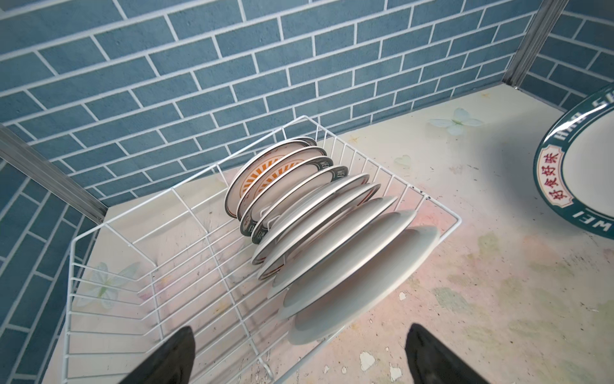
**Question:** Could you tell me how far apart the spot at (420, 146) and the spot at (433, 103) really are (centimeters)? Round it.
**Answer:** About 22 centimeters.

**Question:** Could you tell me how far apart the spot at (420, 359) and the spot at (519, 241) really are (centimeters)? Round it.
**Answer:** About 40 centimeters.

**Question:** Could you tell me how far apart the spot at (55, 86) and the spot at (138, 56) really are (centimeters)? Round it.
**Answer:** About 15 centimeters.

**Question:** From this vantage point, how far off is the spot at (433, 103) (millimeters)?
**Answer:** 621 millimeters from the camera.

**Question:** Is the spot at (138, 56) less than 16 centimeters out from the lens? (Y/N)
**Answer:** N

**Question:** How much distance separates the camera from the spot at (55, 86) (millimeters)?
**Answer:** 383 millimeters or so.

